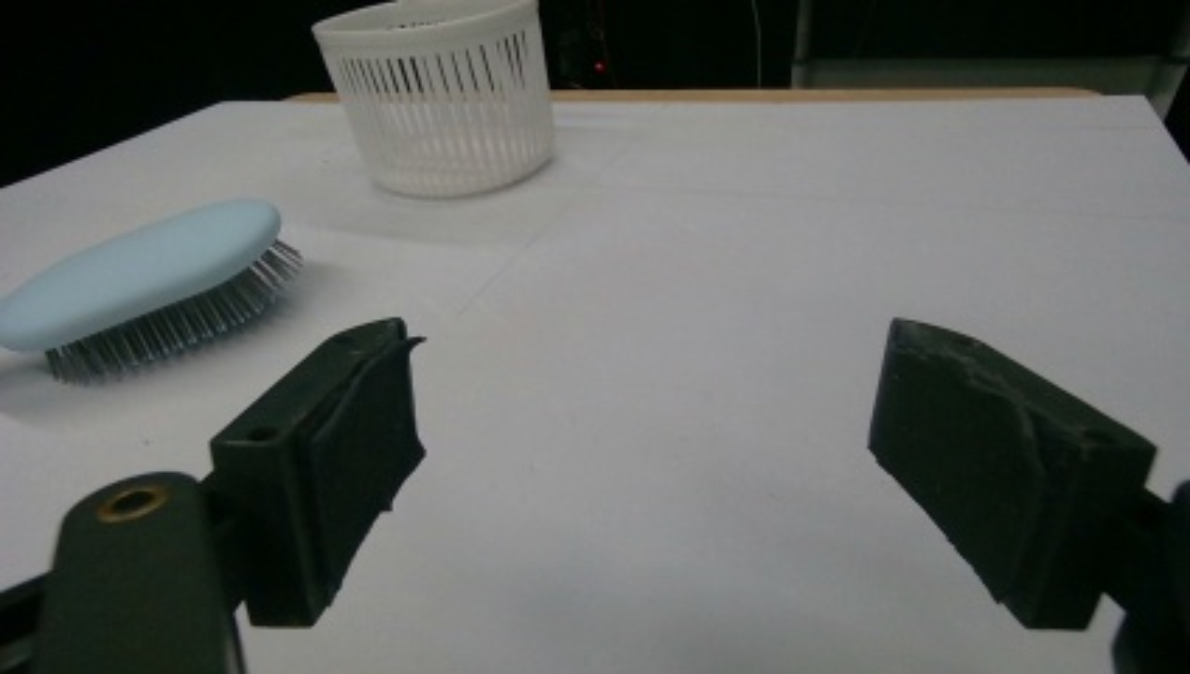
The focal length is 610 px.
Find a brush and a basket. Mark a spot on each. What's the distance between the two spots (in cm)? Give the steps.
Brush: at (150, 290), depth ≈ 23.3 cm
Basket: at (439, 96), depth ≈ 31.8 cm
Offset across the image ≈ 14.0 cm
Depth offset = 31.8 - 23.3 = 8.5 cm
Straight-line distance = √(offset across the image² + depth offset²) = √(14.0² + 8.5²) = 16.4 cm
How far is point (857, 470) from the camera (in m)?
0.170
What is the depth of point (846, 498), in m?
0.163
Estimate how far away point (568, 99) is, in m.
0.524
